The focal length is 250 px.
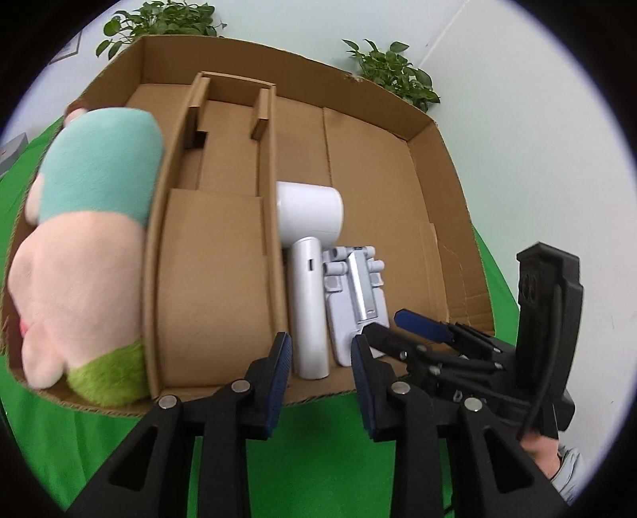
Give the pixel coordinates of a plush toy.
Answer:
(87, 238)

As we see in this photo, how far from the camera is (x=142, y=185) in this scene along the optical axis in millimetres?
106

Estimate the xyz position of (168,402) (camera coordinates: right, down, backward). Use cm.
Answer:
(-5.2, 4.3, -6.4)

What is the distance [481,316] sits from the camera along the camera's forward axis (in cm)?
26.1

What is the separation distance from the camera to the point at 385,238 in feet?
0.92

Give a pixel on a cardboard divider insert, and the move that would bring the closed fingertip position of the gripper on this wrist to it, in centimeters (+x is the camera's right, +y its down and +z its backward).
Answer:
(223, 238), offset (-6.2, -5.8, -1.6)

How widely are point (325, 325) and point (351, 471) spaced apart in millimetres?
139

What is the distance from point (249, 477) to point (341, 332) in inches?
5.67

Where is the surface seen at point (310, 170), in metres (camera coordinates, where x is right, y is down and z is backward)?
(-0.011, -0.119, -0.258)

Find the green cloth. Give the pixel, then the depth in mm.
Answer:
[318,458], 163 mm

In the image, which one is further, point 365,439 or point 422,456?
point 365,439

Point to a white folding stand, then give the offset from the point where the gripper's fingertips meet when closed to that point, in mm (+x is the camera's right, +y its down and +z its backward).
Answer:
(356, 295), offset (31, -18, -78)

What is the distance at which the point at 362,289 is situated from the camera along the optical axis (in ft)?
0.69

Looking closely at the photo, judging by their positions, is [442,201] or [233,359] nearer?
[233,359]

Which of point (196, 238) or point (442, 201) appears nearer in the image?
point (196, 238)

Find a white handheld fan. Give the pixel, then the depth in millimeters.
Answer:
(308, 274), 182 millimeters

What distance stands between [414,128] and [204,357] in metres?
0.43

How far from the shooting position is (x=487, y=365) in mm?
130

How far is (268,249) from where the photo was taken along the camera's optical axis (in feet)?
0.51

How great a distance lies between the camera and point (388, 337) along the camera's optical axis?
0.17 meters

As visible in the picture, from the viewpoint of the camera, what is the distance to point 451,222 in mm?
306

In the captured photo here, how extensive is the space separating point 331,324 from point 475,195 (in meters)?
0.73

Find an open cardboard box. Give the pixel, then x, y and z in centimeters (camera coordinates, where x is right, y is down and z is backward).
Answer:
[450,222], at (18.4, -7.5, -30.8)
